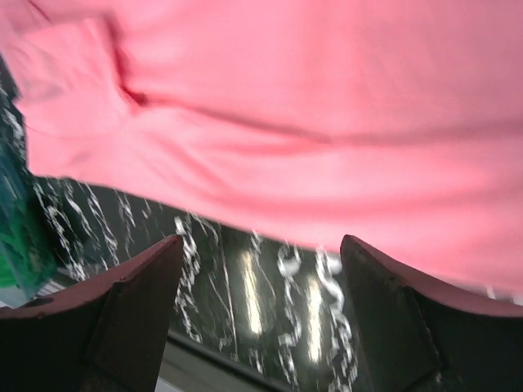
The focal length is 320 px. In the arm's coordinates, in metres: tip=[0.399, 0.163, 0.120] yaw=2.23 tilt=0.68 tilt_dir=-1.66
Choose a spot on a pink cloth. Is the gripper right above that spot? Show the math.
Pink cloth: pixel (307, 122)
Spot straight below the gripper: (336, 173)
Offset right in the picture ≈ -0.024 m
Offset up in the picture ≈ 0.034 m
Picture right, in the arm's axes = (cos(yaw), sin(yaw)) = (cos(2.23), sin(2.23)) = (-0.612, 0.790)
Picture up, in the arm's axes = (-sin(yaw), cos(yaw)) = (-0.790, -0.612)
Move = offset right × picture right + offset up × picture up = -0.024 × (-0.612, 0.790) + 0.034 × (-0.790, -0.612) = (-0.012, -0.040) m
Target = tip + move = (0.399, 0.163) + (-0.012, -0.040) = (0.387, 0.123) m
Length of the move = √((-0.012)² + (-0.040)²) = 0.042 m
Lined up (within 0.02 m)? 0.042 ≥ 0.02, so no
